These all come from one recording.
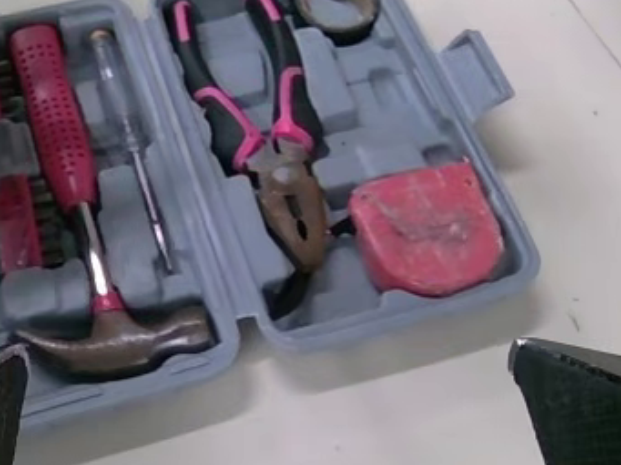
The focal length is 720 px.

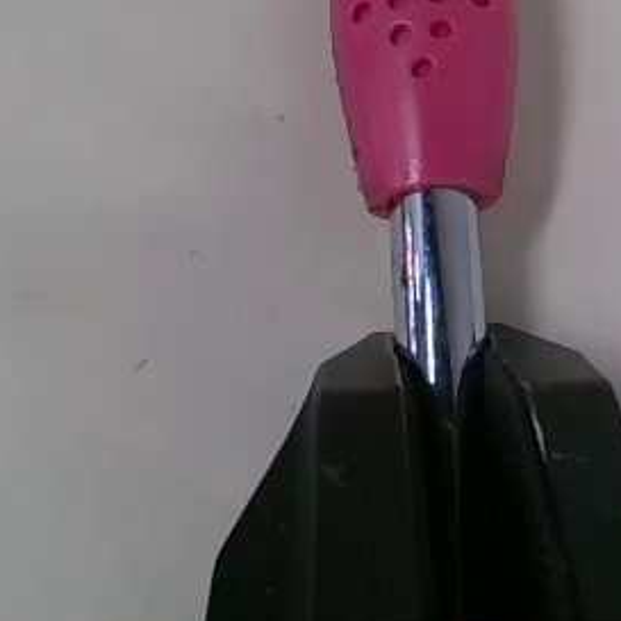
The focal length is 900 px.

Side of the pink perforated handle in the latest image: right.
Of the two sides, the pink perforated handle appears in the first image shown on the left.
